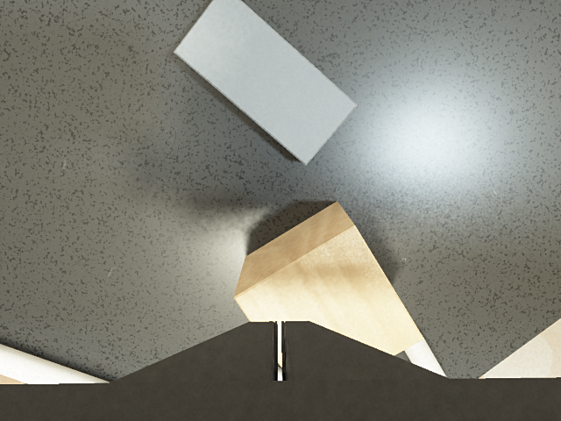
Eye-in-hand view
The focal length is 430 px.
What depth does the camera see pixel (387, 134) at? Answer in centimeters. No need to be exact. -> About 18 centimeters from the camera.
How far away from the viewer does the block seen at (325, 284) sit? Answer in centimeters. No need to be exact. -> The block seen at (325, 284) sits about 15 centimeters away.
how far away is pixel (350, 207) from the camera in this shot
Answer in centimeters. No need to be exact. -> Approximately 19 centimeters.
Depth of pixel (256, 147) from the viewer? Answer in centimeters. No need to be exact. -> Approximately 19 centimeters.
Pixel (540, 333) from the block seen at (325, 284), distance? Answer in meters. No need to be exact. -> Around 0.12 meters.
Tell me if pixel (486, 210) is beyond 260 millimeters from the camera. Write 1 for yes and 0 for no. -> 0
